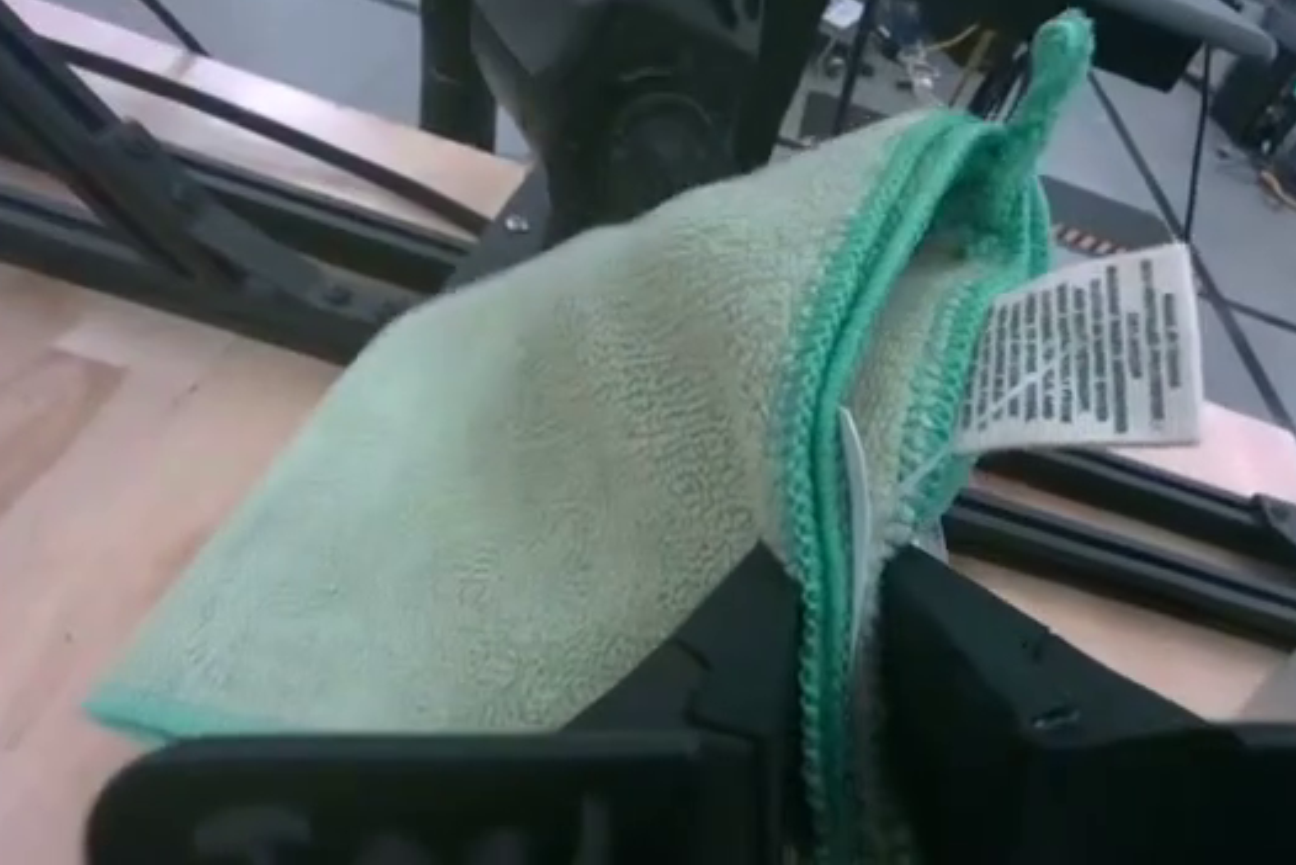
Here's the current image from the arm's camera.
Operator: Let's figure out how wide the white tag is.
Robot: approx. 0.027 meters
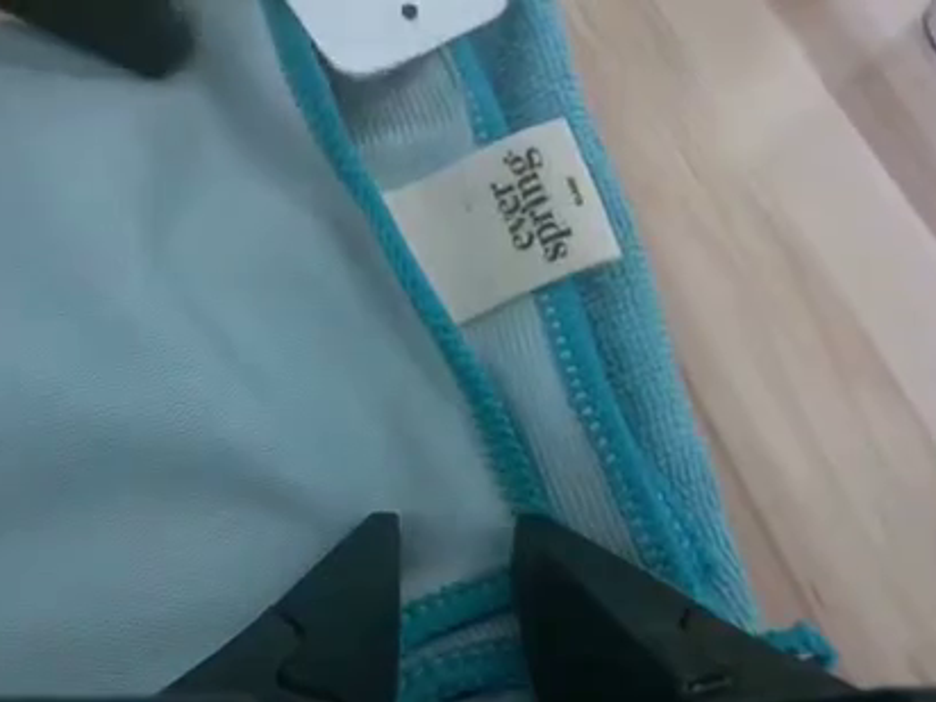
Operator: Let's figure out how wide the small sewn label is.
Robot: approx. 0.033 meters
